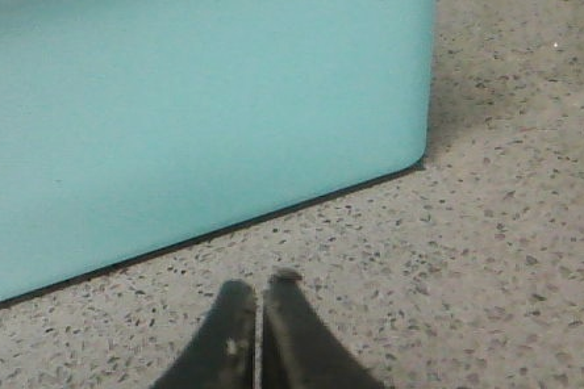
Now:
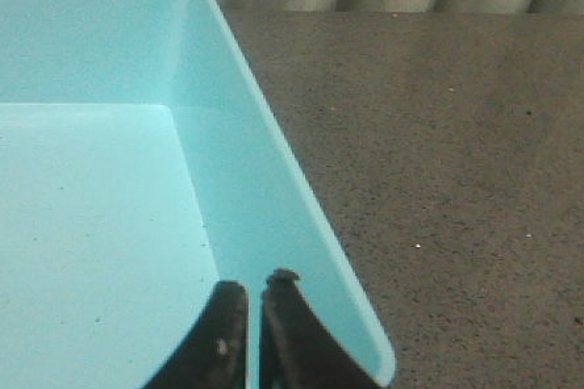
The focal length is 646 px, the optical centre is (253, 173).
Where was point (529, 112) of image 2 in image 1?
out of view
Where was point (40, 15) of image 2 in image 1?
out of view
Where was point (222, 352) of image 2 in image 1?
on the gripper
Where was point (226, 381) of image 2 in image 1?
on the gripper
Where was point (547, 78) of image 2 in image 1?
out of view
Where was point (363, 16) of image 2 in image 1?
out of view
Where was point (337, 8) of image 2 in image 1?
out of view
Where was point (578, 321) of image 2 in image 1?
out of view
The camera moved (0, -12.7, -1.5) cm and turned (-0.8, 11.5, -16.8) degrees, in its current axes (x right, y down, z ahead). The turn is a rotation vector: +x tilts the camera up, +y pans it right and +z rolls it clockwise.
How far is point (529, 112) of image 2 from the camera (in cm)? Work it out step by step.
Same point in image 1: out of view, so can't triangulate
Depth ≈ 54.6 cm
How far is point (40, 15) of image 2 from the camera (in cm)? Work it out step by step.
Same point in image 1: out of view, so can't triangulate
Depth ≈ 37.8 cm
